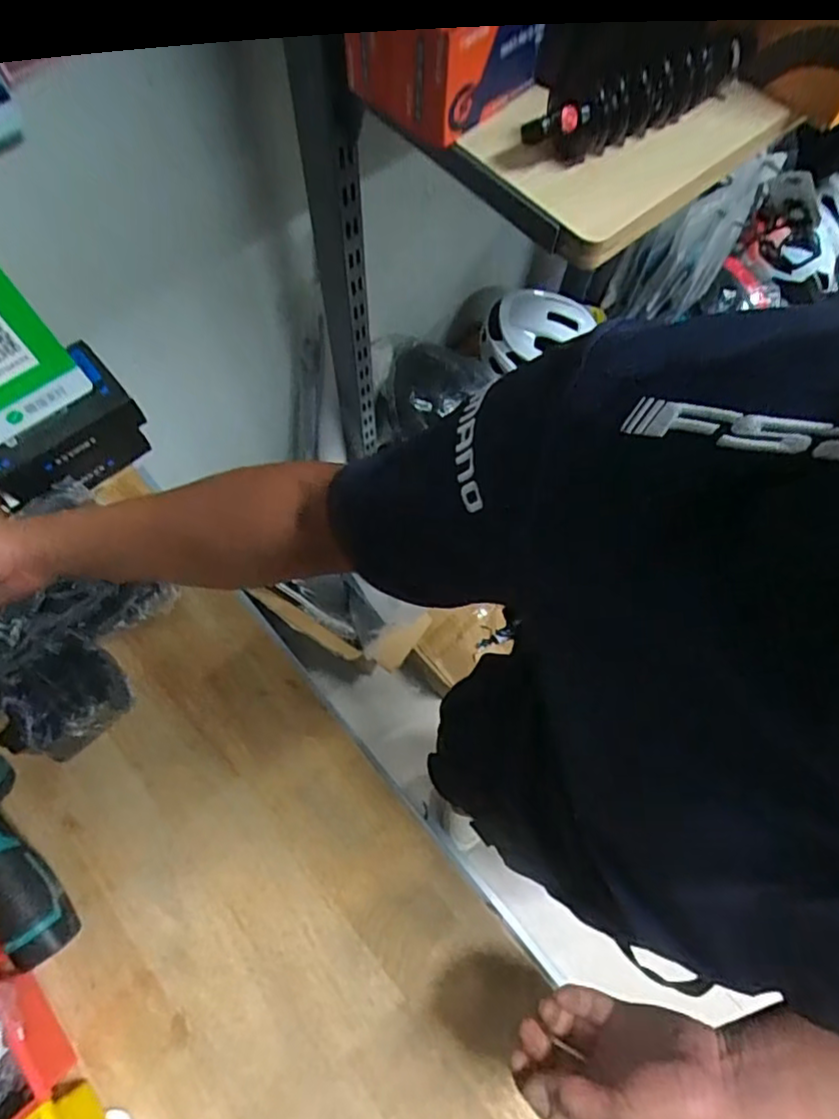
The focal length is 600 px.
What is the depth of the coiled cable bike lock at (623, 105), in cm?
44.9
